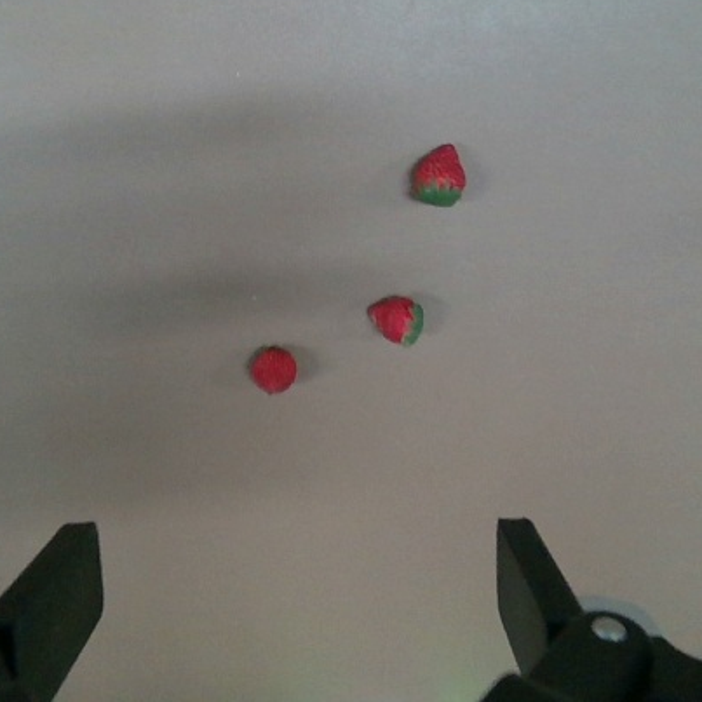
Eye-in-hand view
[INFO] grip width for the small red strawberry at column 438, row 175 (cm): 3
